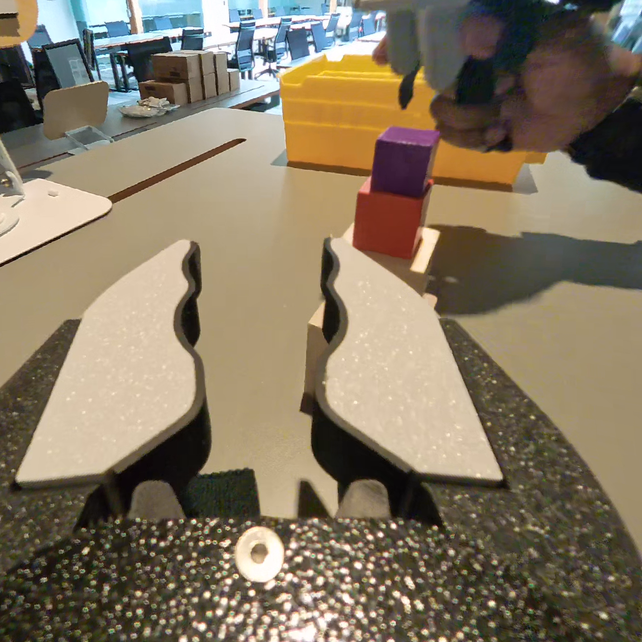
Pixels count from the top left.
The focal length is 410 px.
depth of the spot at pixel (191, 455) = 7.3 cm
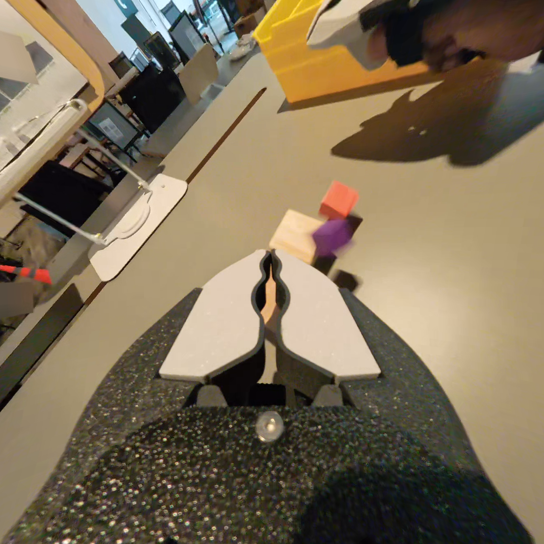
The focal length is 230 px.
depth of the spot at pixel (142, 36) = 337.3 cm
